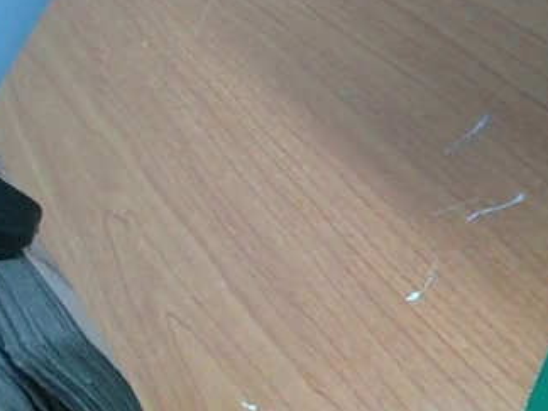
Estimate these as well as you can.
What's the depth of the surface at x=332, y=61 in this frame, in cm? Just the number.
28.4
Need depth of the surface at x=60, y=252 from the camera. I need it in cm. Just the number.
38.3
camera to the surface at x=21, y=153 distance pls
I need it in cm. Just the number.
44.8
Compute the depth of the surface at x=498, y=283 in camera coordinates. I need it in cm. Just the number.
20.8
